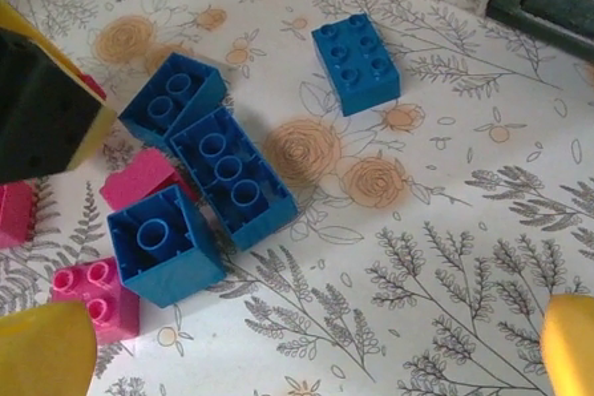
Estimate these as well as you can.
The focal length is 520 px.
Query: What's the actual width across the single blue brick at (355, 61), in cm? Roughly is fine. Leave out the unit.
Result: 3
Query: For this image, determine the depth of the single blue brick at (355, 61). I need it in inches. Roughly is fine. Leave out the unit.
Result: 10
